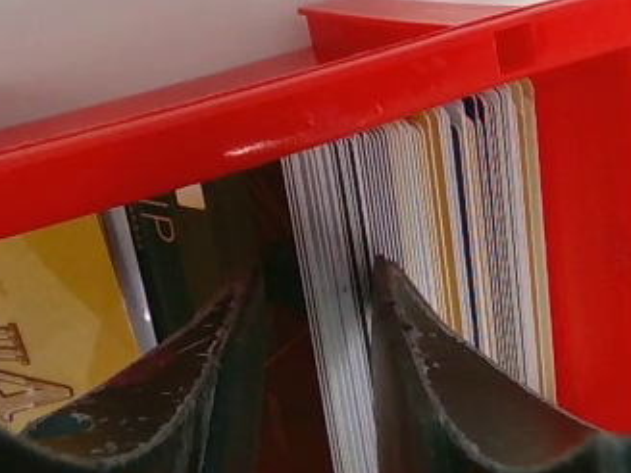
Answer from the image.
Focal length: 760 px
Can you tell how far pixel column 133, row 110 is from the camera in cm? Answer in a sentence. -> It's 16.5 centimeters away.
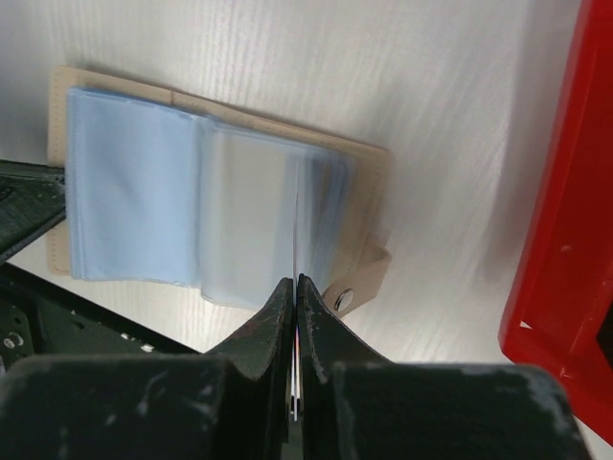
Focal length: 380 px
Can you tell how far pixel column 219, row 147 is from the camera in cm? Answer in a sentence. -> It's 16.8 centimeters away.
